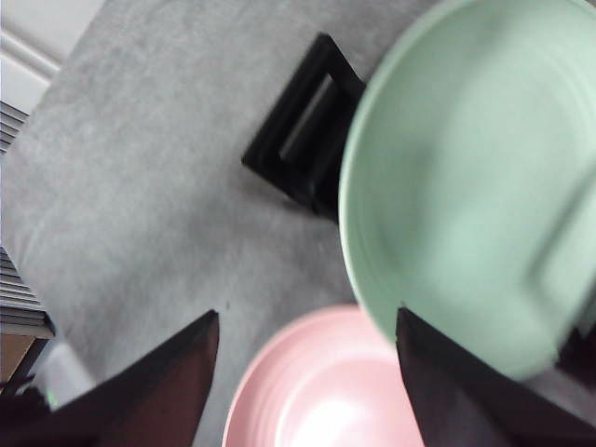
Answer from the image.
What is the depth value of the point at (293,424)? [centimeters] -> 32.6 centimeters, roughly.
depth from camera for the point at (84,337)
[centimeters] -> It's 45.6 centimeters away.
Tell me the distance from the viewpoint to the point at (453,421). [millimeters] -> That's 83 millimeters.
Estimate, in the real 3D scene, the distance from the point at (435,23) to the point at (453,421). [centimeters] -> About 16.2 centimeters apart.
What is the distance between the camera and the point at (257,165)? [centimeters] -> Maybe 34.3 centimeters.
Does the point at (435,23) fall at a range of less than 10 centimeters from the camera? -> no
